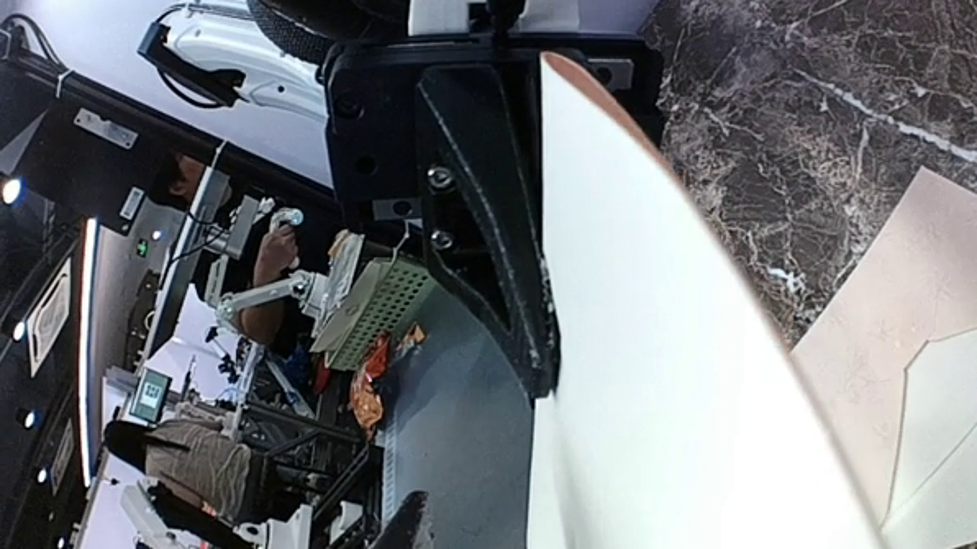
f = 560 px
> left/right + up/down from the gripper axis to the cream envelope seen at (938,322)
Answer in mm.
Right: 198 millimetres, down: 40 millimetres.
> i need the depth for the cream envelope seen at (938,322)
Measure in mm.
205 millimetres.
